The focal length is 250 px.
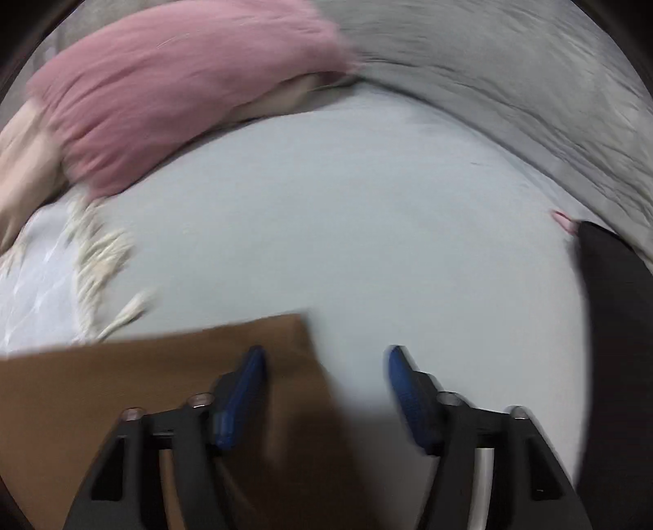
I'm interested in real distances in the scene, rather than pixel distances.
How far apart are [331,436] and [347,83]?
0.758m

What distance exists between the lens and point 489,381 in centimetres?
11.8

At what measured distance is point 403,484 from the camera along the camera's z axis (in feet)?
0.273

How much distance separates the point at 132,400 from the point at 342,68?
2.289 feet

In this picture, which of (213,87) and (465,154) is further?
(465,154)

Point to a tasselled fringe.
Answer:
(102, 261)

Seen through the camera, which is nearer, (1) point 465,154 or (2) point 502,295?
(2) point 502,295

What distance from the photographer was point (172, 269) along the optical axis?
14.6 cm

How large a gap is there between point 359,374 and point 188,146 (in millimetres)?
336

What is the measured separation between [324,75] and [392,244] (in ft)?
1.773

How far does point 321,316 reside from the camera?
13.6 centimetres

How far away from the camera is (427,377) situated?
8.7 centimetres

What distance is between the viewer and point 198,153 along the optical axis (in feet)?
0.825

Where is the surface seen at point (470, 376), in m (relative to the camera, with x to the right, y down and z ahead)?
(0.083, 0.054, 0.120)

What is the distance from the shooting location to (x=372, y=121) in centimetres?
36.6

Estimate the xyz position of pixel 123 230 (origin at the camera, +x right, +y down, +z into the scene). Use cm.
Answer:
(-17.6, -4.4, 16.1)

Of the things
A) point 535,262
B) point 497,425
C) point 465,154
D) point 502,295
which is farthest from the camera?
point 465,154

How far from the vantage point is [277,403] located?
10.5 cm
